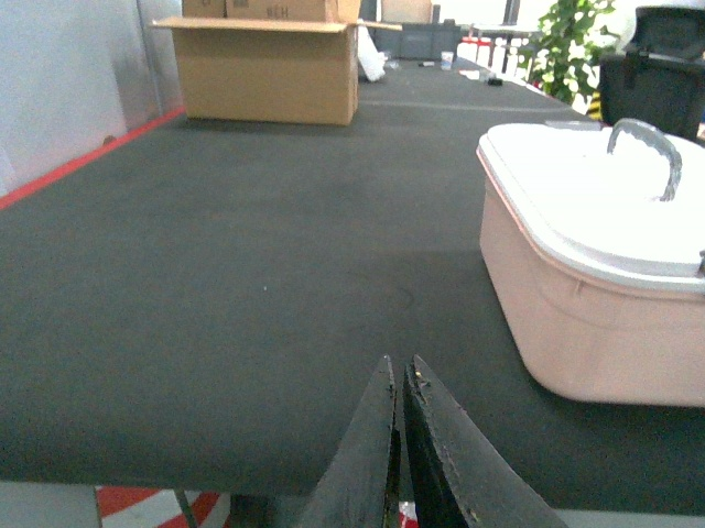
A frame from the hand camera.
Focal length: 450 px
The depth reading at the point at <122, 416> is 36.5 centimeters.
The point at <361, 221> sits 68.2 centimeters from the camera.
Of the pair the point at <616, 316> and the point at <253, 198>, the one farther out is the point at <253, 198>.
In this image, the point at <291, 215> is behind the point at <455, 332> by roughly 23.8 centimeters.
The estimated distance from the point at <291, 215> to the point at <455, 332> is 35.0 centimeters.
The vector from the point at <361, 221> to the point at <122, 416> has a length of 42.1 centimeters.
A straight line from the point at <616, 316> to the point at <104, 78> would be 114.5 centimeters long.
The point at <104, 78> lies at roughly 101.0 centimeters from the camera.
